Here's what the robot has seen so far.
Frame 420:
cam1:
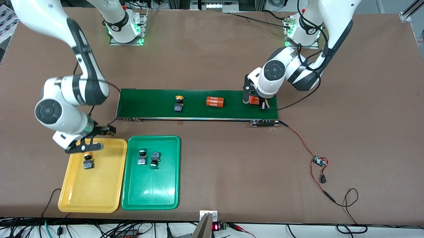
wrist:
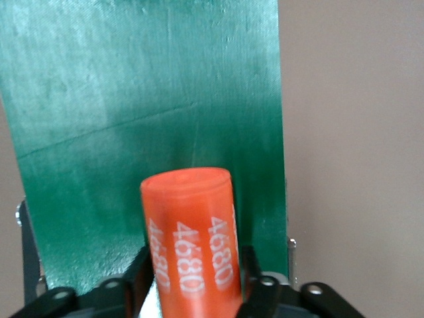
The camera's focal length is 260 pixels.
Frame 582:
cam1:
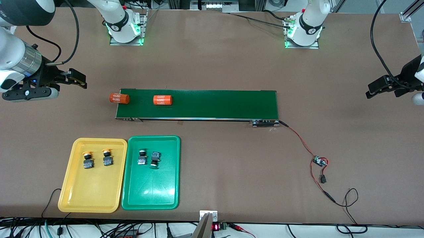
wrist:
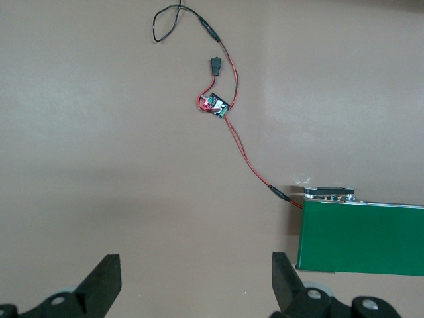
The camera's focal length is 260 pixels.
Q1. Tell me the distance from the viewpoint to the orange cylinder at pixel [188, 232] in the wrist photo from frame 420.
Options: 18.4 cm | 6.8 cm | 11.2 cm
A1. 11.2 cm

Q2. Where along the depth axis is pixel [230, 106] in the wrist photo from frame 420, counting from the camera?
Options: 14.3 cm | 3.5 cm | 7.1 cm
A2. 14.3 cm

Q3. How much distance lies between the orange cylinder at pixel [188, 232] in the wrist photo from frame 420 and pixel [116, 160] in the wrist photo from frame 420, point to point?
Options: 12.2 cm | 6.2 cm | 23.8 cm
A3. 6.2 cm

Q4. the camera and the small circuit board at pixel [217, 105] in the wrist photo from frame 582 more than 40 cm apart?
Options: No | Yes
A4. Yes

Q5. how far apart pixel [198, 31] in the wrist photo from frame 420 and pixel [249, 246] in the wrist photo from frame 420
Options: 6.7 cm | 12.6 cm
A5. 12.6 cm

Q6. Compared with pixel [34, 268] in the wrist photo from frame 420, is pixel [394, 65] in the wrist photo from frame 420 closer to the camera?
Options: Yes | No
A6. No

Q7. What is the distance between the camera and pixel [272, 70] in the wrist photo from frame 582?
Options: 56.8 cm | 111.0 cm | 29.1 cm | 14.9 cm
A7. 56.8 cm

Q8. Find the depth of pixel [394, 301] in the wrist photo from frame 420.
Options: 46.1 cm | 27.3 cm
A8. 27.3 cm

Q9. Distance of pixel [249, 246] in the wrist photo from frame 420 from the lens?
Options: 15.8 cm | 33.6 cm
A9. 15.8 cm

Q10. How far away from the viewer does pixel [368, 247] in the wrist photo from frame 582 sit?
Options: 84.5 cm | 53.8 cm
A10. 53.8 cm

